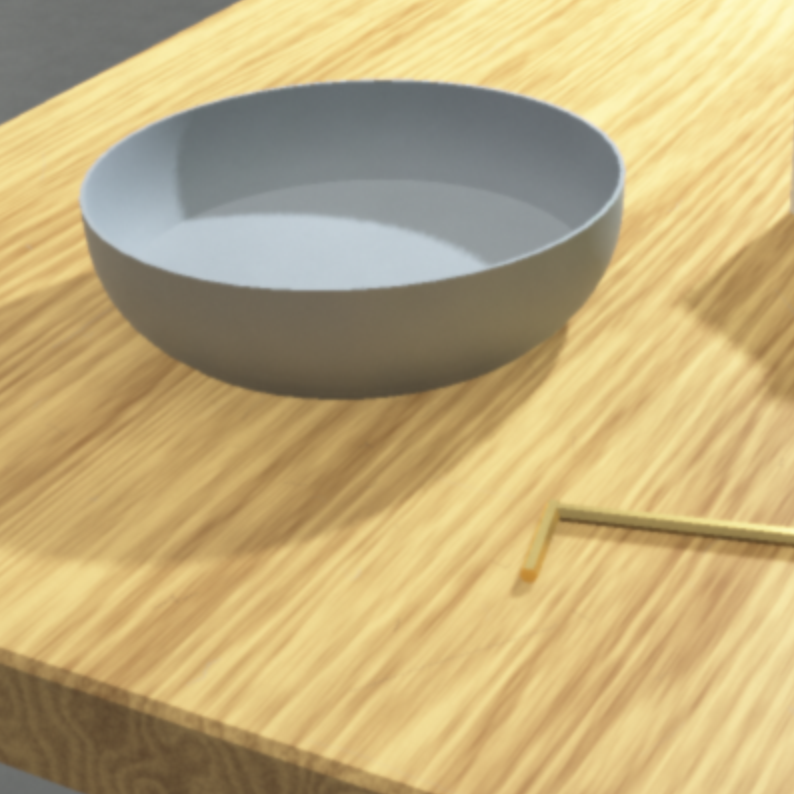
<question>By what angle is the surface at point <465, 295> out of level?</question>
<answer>Roughly 88 deg</answer>
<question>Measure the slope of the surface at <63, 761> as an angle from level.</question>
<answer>Roughly 90 deg</answer>
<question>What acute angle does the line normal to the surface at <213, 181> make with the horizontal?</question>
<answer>Roughly 24 deg</answer>
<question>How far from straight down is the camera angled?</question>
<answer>Roughly 61 deg</answer>
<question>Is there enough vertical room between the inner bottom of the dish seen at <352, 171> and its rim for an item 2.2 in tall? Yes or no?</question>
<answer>No</answer>
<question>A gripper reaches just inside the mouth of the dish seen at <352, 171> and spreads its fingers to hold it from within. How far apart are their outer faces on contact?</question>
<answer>Roughly 5.3 in</answer>
